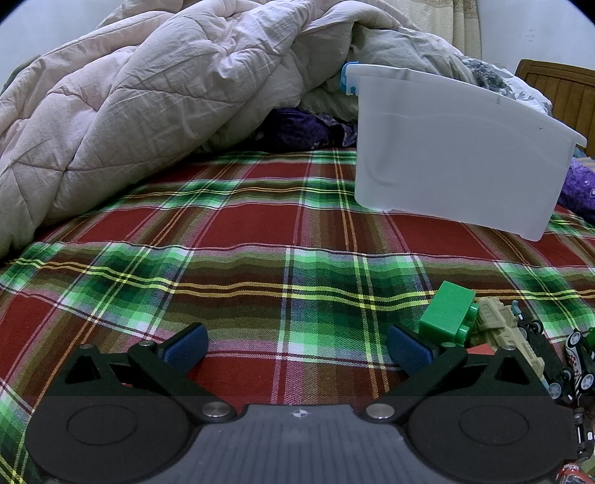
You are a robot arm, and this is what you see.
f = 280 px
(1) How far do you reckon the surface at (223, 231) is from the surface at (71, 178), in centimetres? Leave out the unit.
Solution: 25
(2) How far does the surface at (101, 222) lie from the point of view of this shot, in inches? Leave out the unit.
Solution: 10
